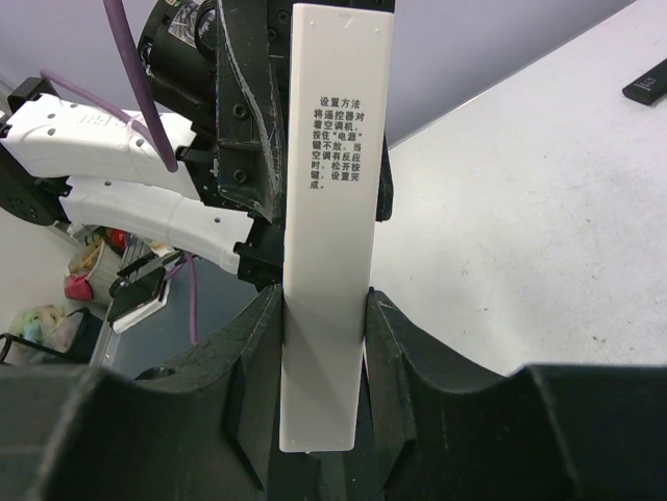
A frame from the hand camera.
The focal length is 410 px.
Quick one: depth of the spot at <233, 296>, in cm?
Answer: 67.3cm
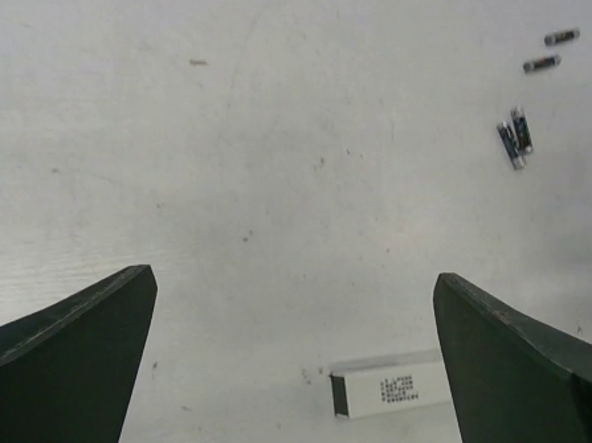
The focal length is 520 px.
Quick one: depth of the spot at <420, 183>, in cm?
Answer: 41.0cm
